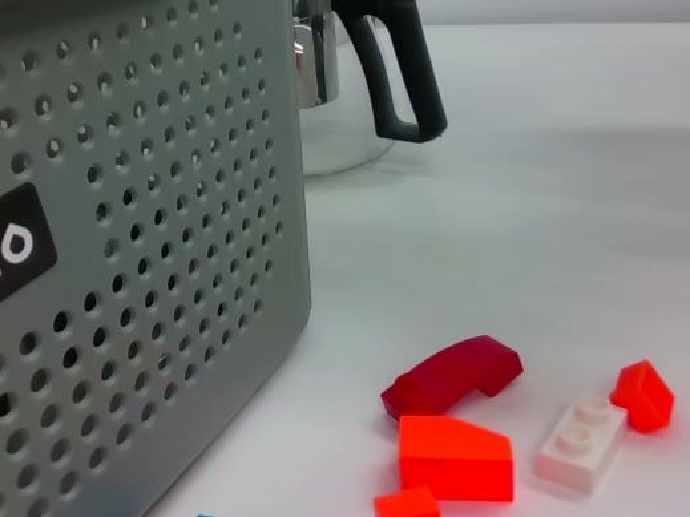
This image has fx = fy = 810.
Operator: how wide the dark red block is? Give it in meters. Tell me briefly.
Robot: 0.018 meters
